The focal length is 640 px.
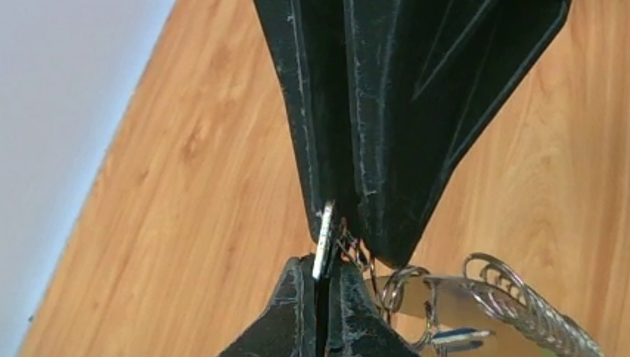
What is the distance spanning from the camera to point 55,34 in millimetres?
758

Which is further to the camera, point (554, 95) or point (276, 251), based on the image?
point (276, 251)

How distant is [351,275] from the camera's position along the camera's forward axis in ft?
0.428

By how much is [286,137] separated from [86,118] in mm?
311

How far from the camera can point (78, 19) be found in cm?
78.2

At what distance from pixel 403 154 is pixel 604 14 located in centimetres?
40.7

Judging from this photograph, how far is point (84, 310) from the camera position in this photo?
65.3cm

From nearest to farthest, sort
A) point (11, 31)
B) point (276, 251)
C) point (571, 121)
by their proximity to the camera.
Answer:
point (571, 121)
point (276, 251)
point (11, 31)

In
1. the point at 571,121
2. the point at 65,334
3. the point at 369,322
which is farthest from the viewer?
the point at 65,334

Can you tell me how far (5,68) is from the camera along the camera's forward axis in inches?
27.98

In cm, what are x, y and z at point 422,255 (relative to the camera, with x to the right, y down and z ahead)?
(7.8, 5.7, 46.1)

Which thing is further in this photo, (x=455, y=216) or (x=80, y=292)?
(x=80, y=292)

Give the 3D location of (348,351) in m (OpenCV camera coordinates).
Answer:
(0.005, 0.025, 0.091)

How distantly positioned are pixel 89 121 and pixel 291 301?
28.86 inches

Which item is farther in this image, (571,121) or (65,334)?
(65,334)

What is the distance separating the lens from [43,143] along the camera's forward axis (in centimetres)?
74.2

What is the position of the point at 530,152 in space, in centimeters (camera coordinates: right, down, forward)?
(15.4, -1.8, 45.3)

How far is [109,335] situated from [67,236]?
0.191 m

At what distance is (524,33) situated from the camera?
0.518 feet

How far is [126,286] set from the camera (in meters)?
0.634

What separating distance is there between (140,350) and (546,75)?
41.8 cm

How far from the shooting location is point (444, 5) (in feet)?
0.452

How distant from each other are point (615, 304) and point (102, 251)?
514 millimetres
